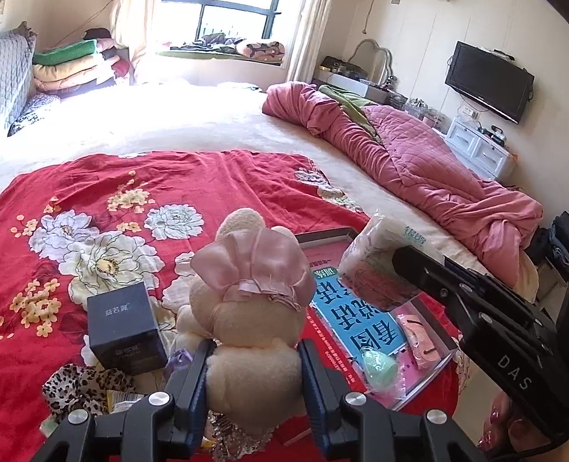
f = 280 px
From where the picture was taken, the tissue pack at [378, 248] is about 16 centimeters away.
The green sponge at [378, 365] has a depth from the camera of 28 centimeters.
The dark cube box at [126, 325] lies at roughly 22 centimeters from the camera.
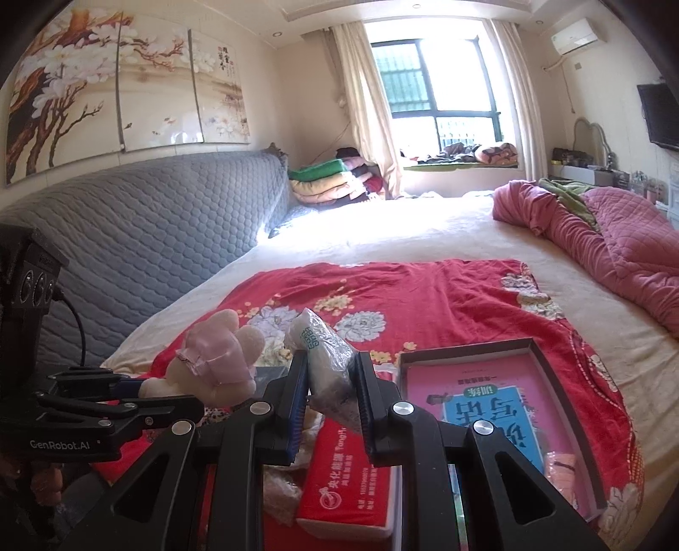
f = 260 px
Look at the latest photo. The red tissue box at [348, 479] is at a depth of 17 centimeters.
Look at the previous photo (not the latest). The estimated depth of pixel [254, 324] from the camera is 10 centimeters.
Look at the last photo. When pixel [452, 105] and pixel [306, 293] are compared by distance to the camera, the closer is pixel [306, 293].
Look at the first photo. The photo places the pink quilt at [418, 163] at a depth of 83 centimeters.
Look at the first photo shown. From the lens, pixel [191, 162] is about 64 centimeters away.
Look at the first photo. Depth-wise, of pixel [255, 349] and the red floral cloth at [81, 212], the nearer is pixel [255, 349].
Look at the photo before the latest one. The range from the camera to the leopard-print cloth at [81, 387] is 18 centimeters.
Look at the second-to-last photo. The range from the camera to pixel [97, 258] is 35 centimeters.
